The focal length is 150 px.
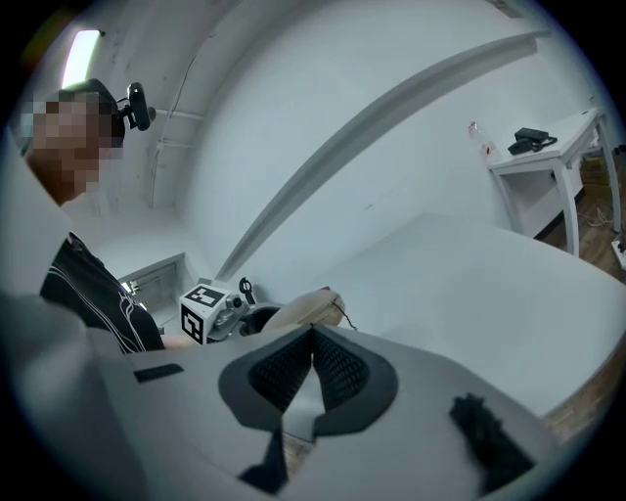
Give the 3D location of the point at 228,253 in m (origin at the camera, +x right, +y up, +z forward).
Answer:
(-0.952, -0.053, 1.510)

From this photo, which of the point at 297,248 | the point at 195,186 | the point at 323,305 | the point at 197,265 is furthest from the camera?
the point at 197,265

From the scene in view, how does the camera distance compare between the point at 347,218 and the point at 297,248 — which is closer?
the point at 347,218

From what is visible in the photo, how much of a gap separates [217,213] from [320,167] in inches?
46.09

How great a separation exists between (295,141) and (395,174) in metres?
0.68

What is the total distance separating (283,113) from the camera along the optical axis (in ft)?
2.68

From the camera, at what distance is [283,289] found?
151.8 centimetres

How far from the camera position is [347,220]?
3.377ft

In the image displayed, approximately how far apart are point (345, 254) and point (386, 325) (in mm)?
857

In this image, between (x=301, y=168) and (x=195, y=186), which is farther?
(x=195, y=186)

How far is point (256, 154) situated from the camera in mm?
996

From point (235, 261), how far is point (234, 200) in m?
0.81

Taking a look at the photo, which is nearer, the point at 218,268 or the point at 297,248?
the point at 297,248

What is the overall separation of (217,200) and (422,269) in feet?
5.64

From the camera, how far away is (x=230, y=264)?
5.707 feet

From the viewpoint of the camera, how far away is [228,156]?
1.11 metres

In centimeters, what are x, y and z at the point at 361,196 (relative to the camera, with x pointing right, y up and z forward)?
(31.9, 35.7, 93.8)

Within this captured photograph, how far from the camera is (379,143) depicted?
2.557ft

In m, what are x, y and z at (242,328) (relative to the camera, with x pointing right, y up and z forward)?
(-0.117, -0.128, 0.209)

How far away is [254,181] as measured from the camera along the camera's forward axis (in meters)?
1.08

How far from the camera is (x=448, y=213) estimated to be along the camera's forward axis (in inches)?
28.75

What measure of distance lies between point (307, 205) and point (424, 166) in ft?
2.78

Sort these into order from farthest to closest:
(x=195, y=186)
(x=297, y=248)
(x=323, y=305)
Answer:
(x=195, y=186) → (x=297, y=248) → (x=323, y=305)
